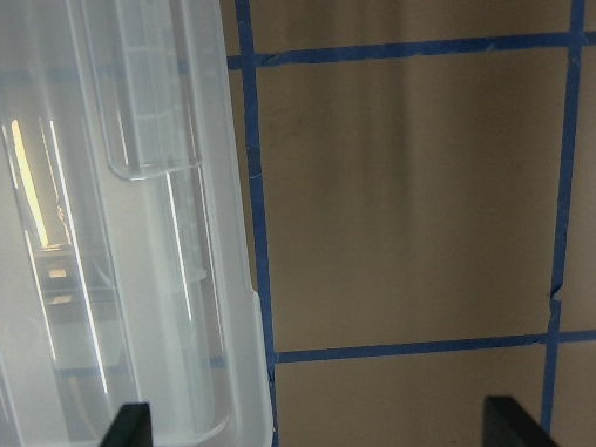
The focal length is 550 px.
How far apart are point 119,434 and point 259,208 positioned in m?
0.30

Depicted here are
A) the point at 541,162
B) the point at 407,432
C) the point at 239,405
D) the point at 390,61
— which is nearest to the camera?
the point at 239,405

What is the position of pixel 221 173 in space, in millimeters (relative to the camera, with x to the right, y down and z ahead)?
(-33, -22, 233)

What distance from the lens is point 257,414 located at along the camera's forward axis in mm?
262

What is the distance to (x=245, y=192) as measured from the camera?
41.4 centimetres

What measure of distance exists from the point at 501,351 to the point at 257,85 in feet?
0.97

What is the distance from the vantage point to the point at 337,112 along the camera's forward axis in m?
0.40

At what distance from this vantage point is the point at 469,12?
38.8 centimetres

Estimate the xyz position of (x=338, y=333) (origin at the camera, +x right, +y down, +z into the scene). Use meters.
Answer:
(0.033, 0.090, 0.451)

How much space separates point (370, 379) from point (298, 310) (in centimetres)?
8.8

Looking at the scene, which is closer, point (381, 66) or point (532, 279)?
point (381, 66)

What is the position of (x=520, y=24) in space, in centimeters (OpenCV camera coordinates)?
(15.8, -14.2, 39.2)

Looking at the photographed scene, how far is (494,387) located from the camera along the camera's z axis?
473mm

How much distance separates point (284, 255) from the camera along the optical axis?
0.43 meters

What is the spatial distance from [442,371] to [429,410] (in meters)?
0.04

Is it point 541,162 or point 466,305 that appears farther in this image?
point 466,305

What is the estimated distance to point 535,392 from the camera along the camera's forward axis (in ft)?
1.56

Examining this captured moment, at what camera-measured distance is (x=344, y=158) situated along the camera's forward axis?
411 mm

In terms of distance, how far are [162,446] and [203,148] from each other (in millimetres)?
165

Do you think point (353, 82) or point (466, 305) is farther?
point (466, 305)

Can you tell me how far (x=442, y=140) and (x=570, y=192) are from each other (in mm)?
110

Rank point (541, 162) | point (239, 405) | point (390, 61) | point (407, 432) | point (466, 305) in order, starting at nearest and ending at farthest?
point (239, 405)
point (390, 61)
point (541, 162)
point (466, 305)
point (407, 432)

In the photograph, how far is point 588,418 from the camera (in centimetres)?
48.7
